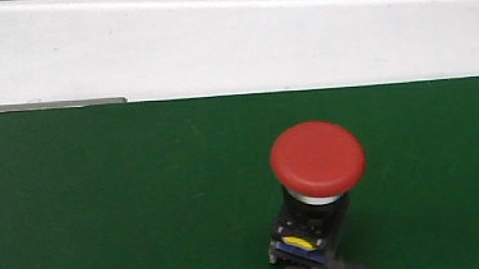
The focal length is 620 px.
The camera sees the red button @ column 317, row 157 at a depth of 9.6 in.
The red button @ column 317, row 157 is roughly 1.4 in across.
